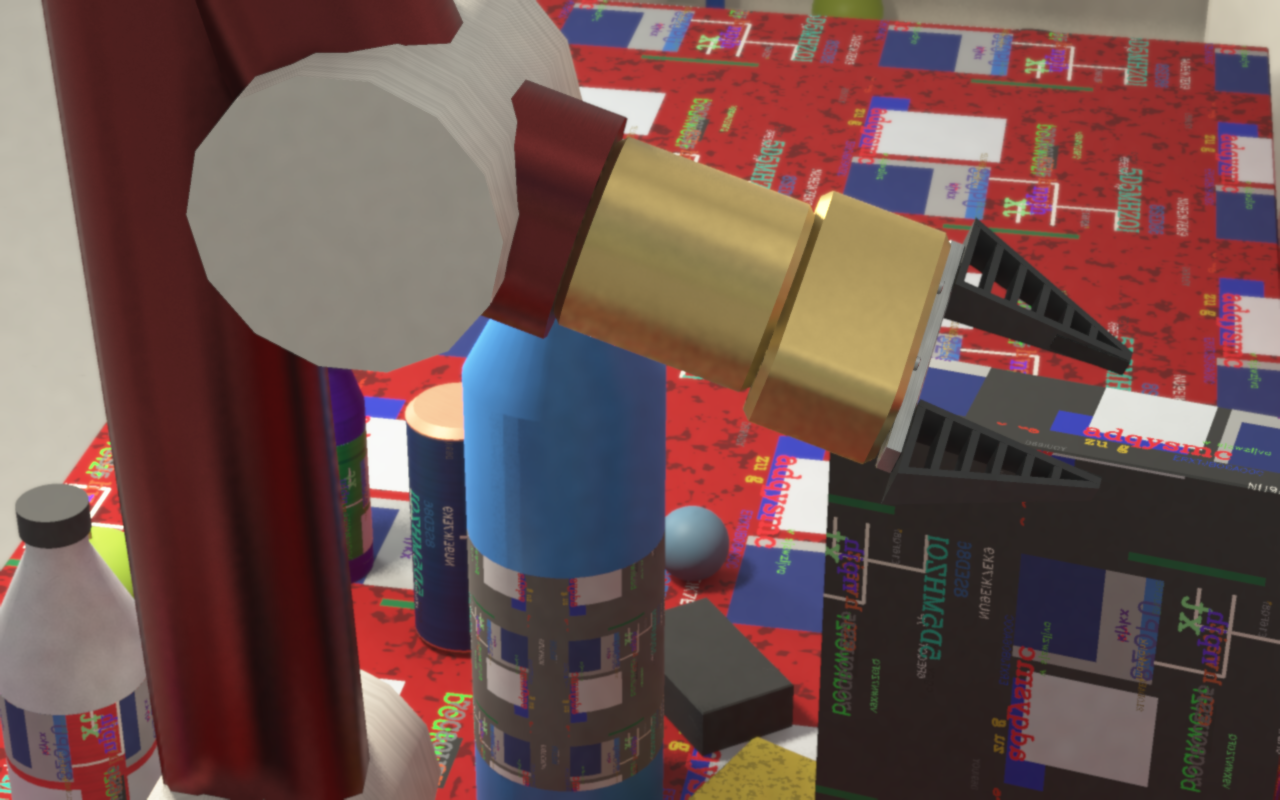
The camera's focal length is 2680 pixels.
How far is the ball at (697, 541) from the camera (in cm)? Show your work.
True span ≈ 3.9 cm
Edges: (697, 506), (697, 580)
Apparent span = 580 - 506 = 74 px
Distance from the camera = focal length · true span / apparent span = 2680 · 3.9 / 74 = 141.2 cm
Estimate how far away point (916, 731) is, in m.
1.070
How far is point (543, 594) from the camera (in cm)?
115.5
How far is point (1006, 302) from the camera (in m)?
0.917
